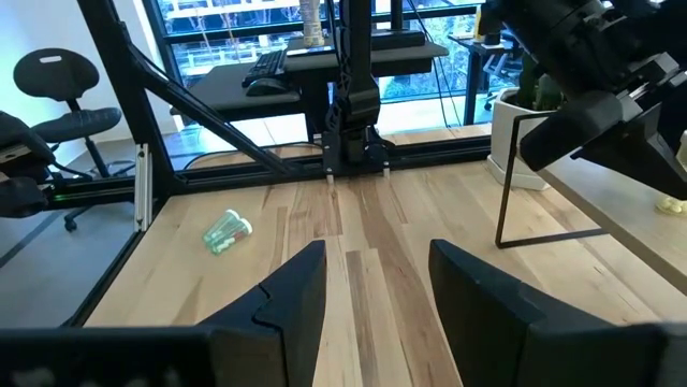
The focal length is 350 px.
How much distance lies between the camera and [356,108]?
0.594 metres

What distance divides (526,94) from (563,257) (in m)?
0.257

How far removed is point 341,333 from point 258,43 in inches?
144.40

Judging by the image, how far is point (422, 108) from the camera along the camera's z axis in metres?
3.371

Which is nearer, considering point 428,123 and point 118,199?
point 118,199

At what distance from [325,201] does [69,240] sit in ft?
7.064

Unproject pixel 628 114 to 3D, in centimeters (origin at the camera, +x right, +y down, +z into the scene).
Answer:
(19.4, -5.4, 23.9)

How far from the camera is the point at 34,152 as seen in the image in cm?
60.2

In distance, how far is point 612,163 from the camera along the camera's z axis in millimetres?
265

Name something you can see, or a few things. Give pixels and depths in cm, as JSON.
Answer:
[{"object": "green bottle", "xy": [229, 232], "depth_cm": 51.7}]

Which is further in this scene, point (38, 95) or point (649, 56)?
point (38, 95)

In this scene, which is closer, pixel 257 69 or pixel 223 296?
pixel 223 296

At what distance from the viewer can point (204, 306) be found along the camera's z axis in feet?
1.353

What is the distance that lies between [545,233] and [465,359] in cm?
46.6

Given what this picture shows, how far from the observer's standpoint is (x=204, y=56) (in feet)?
11.403

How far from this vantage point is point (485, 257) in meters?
0.449

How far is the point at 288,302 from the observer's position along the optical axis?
66mm

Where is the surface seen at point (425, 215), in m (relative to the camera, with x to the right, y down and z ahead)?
(0.117, 0.035, 0.539)
